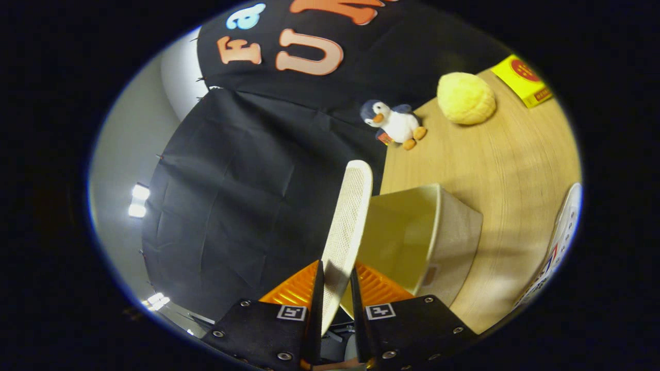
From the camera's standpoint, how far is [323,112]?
0.840 metres

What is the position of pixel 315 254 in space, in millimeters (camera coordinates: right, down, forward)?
(-107, 383, 845)

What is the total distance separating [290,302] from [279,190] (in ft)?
2.599

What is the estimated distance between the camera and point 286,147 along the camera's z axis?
84.2 centimetres

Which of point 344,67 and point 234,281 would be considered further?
point 234,281

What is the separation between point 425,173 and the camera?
1.404 feet

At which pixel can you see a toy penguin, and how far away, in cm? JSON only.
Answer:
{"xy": [394, 123], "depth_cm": 45.1}

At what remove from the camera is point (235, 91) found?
0.726 metres

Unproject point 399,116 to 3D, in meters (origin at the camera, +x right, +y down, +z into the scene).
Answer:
(0.191, -0.259, 0.432)

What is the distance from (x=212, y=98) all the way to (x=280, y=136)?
2.124 ft

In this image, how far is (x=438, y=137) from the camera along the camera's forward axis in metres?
0.394

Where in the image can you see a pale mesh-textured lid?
(348, 226)

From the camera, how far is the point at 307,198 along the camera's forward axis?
0.853 m

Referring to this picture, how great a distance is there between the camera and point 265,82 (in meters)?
0.661

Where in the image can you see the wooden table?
[515, 170]

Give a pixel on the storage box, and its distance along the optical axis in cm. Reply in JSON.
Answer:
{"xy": [454, 232], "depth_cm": 17.2}

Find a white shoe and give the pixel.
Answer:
[559,242]

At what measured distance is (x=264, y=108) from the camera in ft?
2.646

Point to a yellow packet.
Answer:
[523, 80]

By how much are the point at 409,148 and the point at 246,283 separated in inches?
42.88

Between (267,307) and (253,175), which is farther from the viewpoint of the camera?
(253,175)

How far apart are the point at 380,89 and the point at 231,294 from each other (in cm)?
147.4
